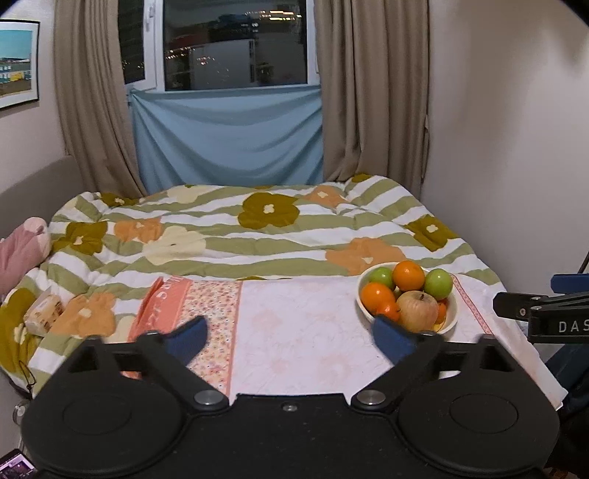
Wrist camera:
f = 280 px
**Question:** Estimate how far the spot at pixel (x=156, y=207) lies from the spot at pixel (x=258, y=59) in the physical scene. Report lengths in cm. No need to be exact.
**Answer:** The direct distance between the spot at pixel (x=258, y=59) and the spot at pixel (x=156, y=207) works out to 102cm.

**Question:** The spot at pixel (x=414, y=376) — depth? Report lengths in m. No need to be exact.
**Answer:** The estimated depth of the spot at pixel (x=414, y=376) from the camera is 0.07m.

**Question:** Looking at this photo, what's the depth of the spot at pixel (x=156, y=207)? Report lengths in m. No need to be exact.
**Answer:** In this image, the depth of the spot at pixel (x=156, y=207) is roughly 1.26m.

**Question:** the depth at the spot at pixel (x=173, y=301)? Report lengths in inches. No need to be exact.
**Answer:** The distance from the camera to the spot at pixel (x=173, y=301) is 19in.

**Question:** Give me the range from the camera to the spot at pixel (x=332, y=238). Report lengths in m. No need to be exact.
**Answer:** Relative to the camera, the spot at pixel (x=332, y=238) sits at a depth of 0.99m.

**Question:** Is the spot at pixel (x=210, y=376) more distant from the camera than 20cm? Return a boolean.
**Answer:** True

